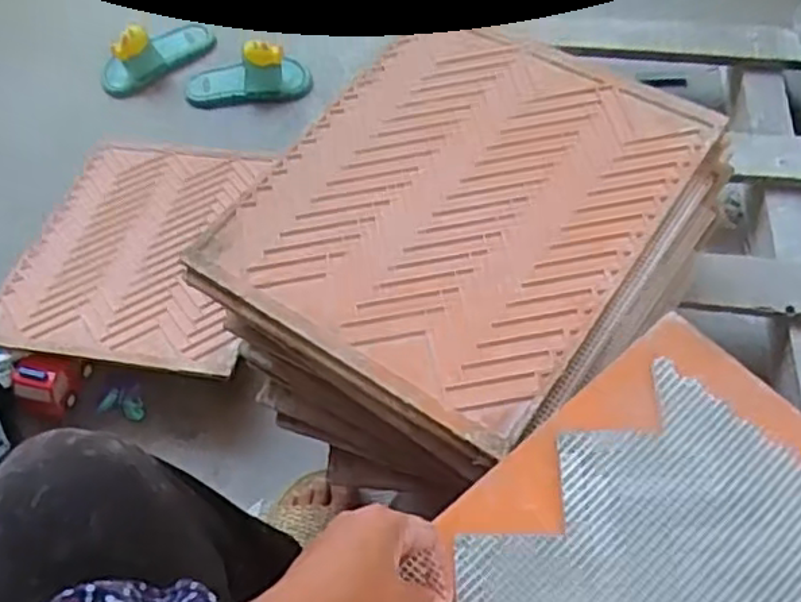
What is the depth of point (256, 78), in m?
0.943
